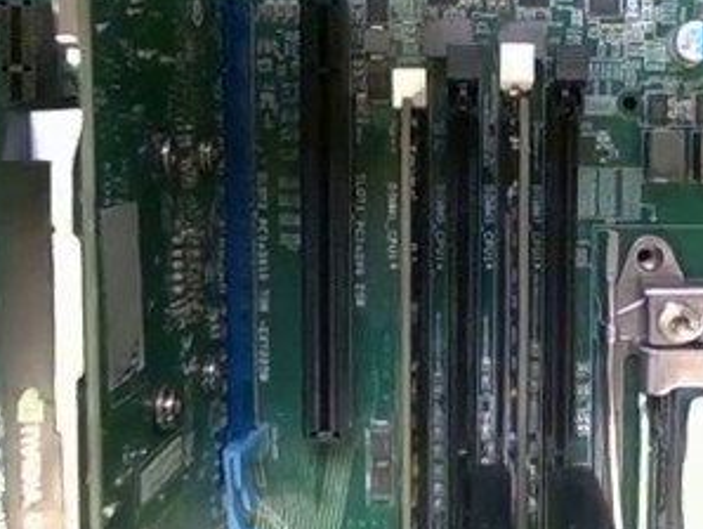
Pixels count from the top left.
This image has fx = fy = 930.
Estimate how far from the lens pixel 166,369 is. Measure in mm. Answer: Depth: 159mm.
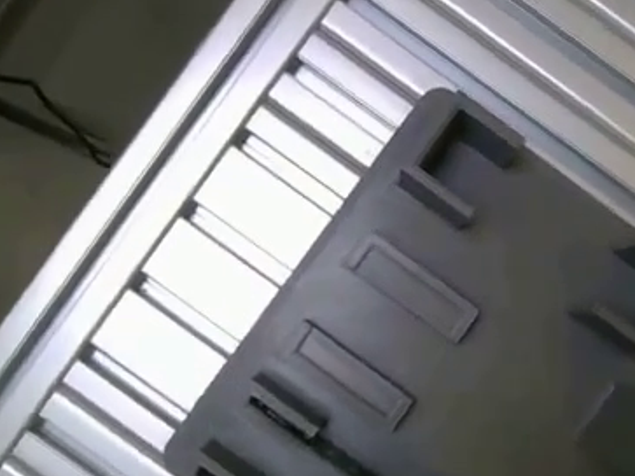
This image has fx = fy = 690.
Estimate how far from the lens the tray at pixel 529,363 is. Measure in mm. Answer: Depth: 289mm.
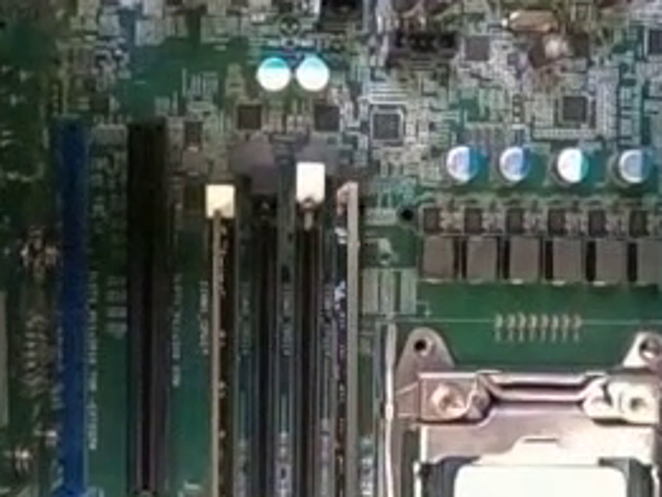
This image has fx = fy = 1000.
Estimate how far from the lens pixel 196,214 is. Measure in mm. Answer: Depth: 244mm.
